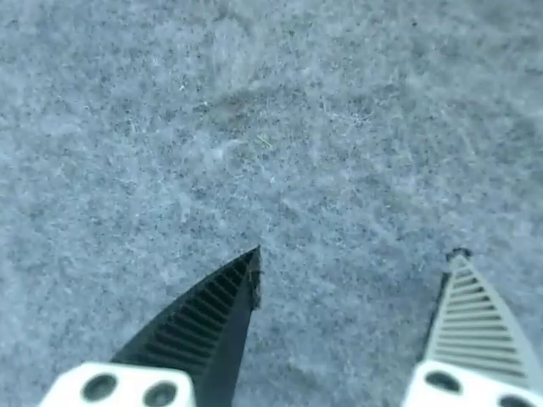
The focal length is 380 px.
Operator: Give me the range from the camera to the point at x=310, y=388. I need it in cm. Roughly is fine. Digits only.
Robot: 13
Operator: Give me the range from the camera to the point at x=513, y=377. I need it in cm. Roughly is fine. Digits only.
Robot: 7
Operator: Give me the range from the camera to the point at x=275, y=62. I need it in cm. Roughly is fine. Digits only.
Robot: 14
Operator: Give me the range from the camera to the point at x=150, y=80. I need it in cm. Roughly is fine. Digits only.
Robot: 14
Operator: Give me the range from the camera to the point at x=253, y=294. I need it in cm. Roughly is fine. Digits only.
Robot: 12
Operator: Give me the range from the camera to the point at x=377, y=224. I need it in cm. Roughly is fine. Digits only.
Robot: 13
